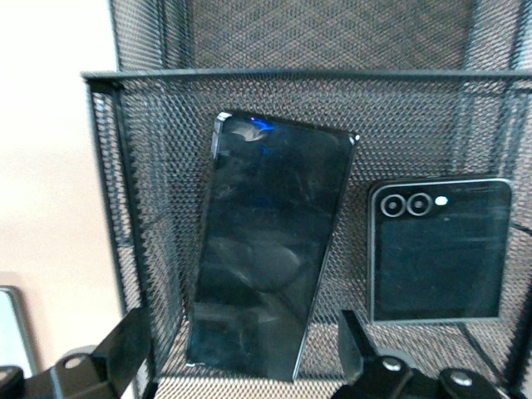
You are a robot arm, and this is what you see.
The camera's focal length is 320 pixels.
### Along the gripper's pointing direction, how far is the fingertip plane from the long black slab phone at pixel column 266, row 266?
2.0 cm

### Determine the lateral and vertical displacement of the end effector required to align it with the squarish black folded phone at pixel column 439, row 250 in the gripper's frame.
10.2 cm to the right, then 3.2 cm up

### How far left/right must the TCP travel to sit in line with the long black slab phone at pixel column 266, row 266?
1.0 cm to the right

### how far forward must the claw go to be level with the squarish black folded phone at pixel column 439, row 250
1.0 cm

